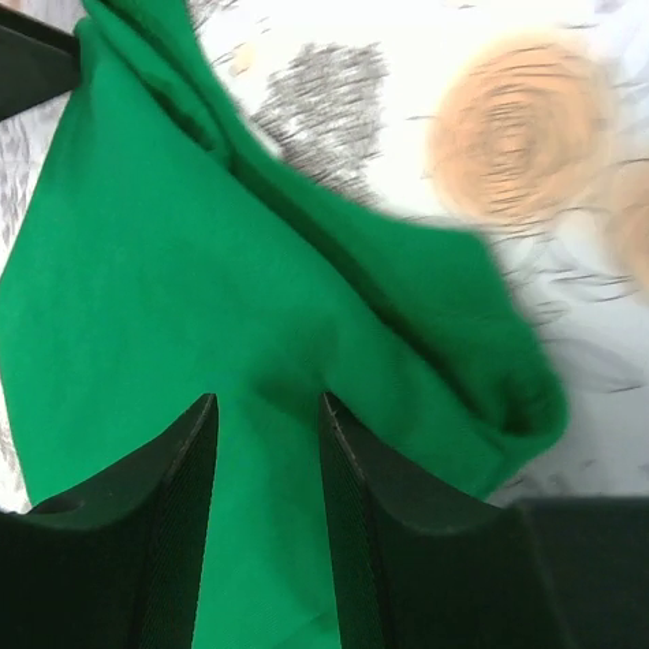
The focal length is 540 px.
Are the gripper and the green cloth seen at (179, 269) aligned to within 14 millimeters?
no
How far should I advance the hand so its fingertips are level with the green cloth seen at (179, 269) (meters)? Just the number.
0.062
